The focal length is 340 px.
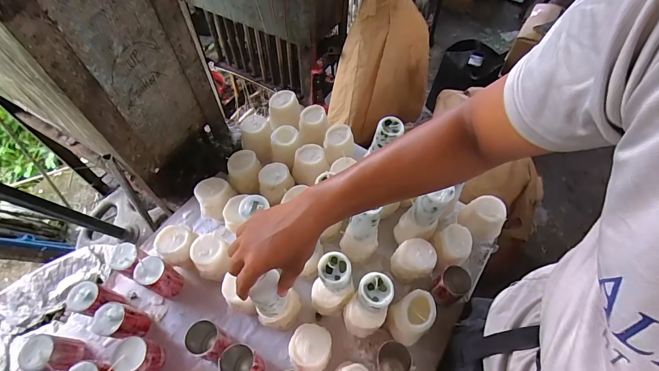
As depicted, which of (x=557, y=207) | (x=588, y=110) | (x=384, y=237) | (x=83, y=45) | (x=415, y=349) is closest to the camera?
(x=588, y=110)

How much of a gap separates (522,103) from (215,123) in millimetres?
693

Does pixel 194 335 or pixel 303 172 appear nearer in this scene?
pixel 194 335

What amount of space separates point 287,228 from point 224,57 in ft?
3.959

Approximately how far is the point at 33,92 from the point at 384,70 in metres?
0.862

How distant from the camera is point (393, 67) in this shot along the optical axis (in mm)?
1078

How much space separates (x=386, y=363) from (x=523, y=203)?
2.202ft

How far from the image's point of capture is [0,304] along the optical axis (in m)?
0.754

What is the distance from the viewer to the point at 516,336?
15.38 inches

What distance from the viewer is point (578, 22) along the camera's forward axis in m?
0.243

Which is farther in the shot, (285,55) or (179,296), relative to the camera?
(285,55)

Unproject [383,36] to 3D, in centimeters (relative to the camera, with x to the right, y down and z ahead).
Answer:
(16.3, -44.8, 100.8)

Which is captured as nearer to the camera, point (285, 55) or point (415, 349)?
point (415, 349)

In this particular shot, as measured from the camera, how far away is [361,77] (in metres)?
0.996

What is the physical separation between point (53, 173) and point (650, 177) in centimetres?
196.2

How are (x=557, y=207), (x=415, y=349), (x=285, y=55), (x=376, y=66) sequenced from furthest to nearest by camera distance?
(x=557, y=207)
(x=285, y=55)
(x=376, y=66)
(x=415, y=349)

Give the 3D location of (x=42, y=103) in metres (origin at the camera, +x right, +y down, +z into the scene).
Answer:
(-0.543, -0.156, 0.634)

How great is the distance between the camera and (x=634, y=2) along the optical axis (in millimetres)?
192

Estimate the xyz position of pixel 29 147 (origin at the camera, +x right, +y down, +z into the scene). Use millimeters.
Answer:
(-1485, -187, 1657)

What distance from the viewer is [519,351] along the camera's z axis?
0.381 m

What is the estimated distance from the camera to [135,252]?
61.1 cm

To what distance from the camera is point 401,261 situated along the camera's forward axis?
23.95 inches

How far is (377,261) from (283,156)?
305mm
